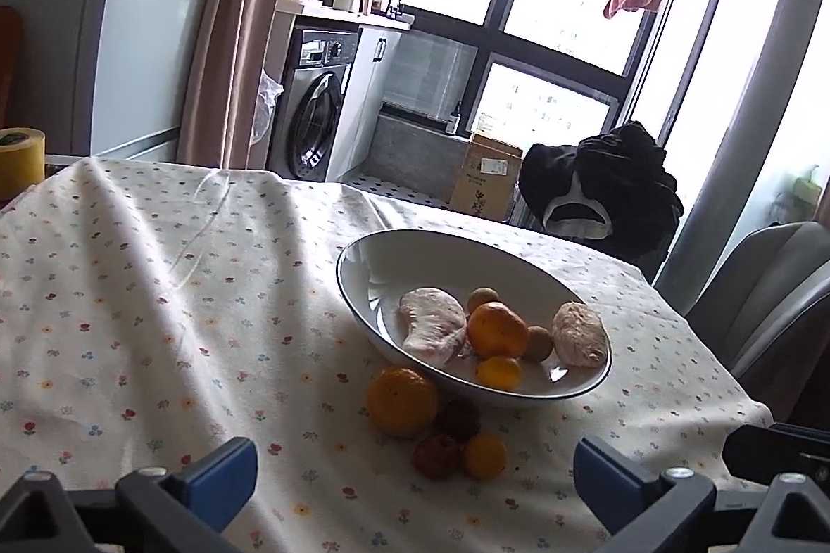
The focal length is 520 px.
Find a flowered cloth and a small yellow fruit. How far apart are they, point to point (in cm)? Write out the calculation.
Flowered cloth: pixel (108, 341), depth ≈ 27.8 cm
Small yellow fruit: pixel (485, 457), depth ≈ 27.5 cm
Gap across the image ≈ 23.2 cm
Depth gap = 27.8 - 27.5 = 0.3 cm
Distance = √(gap across the image² + depth gap²) = √(23.2² + 0.3²) = 23.2 cm
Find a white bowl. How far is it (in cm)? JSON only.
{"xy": [374, 263], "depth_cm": 39.9}
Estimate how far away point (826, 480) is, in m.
0.13
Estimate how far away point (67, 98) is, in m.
0.78
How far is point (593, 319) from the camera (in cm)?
38.7
